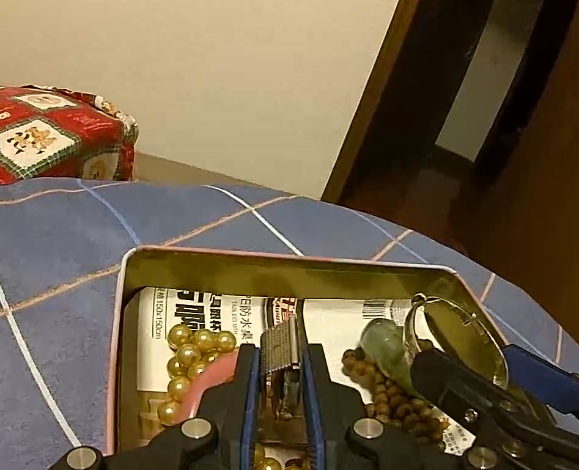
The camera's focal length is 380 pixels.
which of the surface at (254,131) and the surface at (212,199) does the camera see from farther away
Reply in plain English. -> My answer is the surface at (254,131).
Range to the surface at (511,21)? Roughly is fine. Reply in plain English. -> Roughly 2.3 m from the viewpoint.
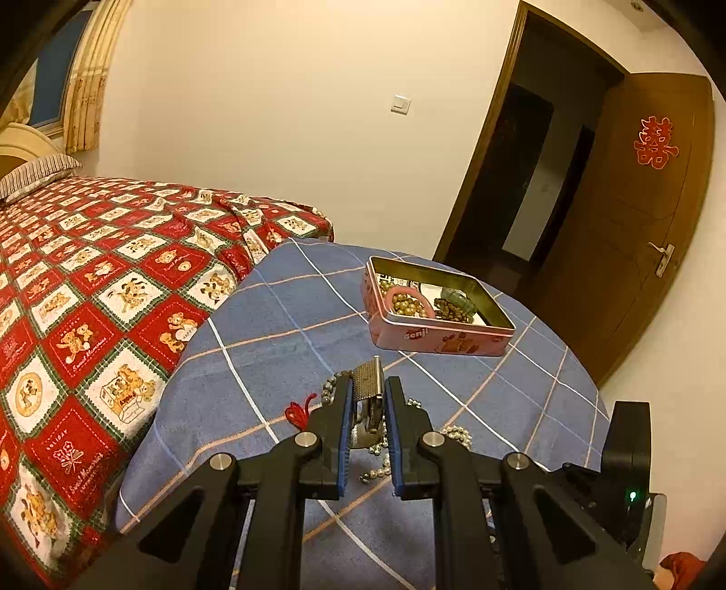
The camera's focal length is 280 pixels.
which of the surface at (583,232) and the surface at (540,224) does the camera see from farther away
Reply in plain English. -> My answer is the surface at (540,224).
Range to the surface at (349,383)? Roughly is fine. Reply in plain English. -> Roughly 0.1 m from the viewpoint.
